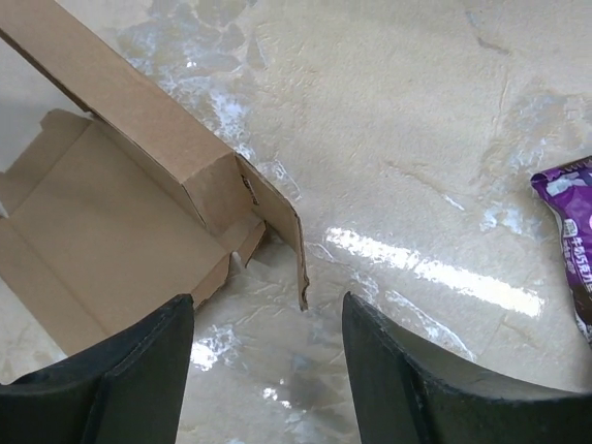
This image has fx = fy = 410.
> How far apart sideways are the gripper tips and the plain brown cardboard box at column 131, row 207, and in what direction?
left 3.1 inches
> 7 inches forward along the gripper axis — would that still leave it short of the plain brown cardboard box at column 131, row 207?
no
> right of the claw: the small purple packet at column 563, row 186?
yes
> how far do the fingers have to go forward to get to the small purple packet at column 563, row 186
2.1 inches
